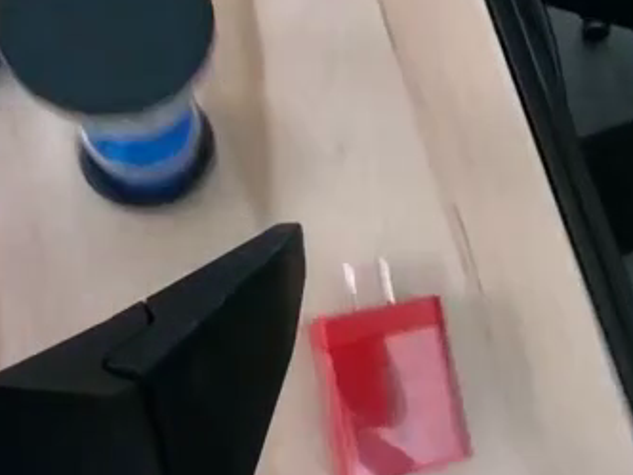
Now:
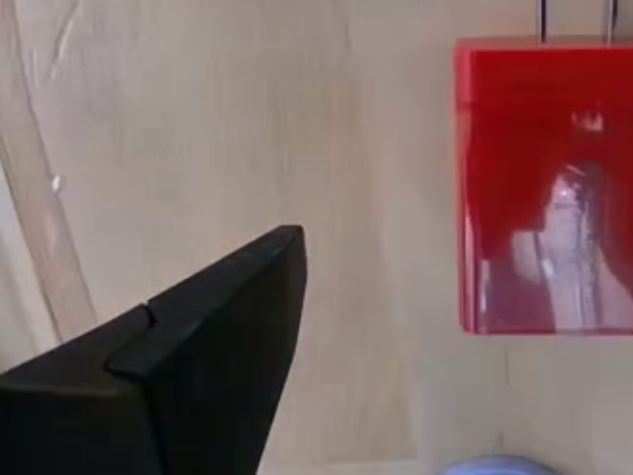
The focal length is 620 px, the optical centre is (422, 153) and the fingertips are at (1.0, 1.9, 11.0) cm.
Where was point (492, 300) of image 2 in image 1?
[364, 467]
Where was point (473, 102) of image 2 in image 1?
[330, 347]
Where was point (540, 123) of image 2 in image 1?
[364, 351]
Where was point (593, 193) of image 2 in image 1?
[401, 386]
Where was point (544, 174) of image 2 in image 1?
[373, 380]
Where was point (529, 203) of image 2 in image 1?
[368, 398]
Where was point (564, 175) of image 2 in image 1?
[384, 379]
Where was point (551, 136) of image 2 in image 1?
[372, 357]
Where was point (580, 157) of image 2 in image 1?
[388, 366]
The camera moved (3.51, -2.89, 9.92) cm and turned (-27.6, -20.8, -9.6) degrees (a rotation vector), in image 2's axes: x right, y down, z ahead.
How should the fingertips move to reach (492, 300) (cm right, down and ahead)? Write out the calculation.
Match in image 1: (364, 467)
Lens distortion: small
With the camera's turn undone = (364, 467) rotated by (27.6, 20.8, 9.6) degrees = (567, 152)
Disparity in y = 152 - 300 = -148 px
Pixels from centre = 152 - 153 = -1 px
Depth = (focal length · move down - pixels from centre · move ahead) / disparity = (620 · (-2.89) - (-1) · 9.92) / (-148) = (-1791.8 - (-9.92)) / (-148) = -1781.88 / (-148) = 12.0 cm
Right of the camera = (x - centre x) · depth / focal length = (492 - 422) · 12.0 / 620 = 1.4 cm
Down from the camera = (y - centre y) · depth / focal length = (300 - 153) · 12.0 / 620 = 2.8 cm
Offset = (right, down, depth) - fingertips = (1.4, 2.8, 12.0) - (1.0, 1.9, 11.0) = (0.4, 0.9, 1.0) cm
Would closing now pinch that exact spot? maybe
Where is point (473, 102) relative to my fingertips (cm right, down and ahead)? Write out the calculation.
Match in image 1: (330, 347)
Lens distortion: small
With the camera's turn undone = (330, 347) rotated by (27.6, 20.8, 9.6) degrees = (555, 41)
Disparity in x = 555 - 473 = 82 px
Pixels from centre = 555 - 422 = 133 px
Depth = (focal length · move right - pixels from centre · move ahead) / disparity = (620 · 3.51 - 133 · 9.92) / 82 = (2176.2 - 1319.36) / 82 = 856.84 / 82 = 10.4 cm
Right of the camera = (x - centre x) · depth / focal length = (473 - 422) · 10.4 / 620 = 0.9 cm
Down from the camera = (y - centre y) · depth / focal length = (102 - 153) · 10.4 / 620 = -0.9 cm
Offset = (right, down, depth) - fingertips = (0.9, -0.9, 10.4) - (1.0, 1.9, 11.0) = (-0.1, -2.8, -0.6) cm
Would closing now pinch that exact spot? no
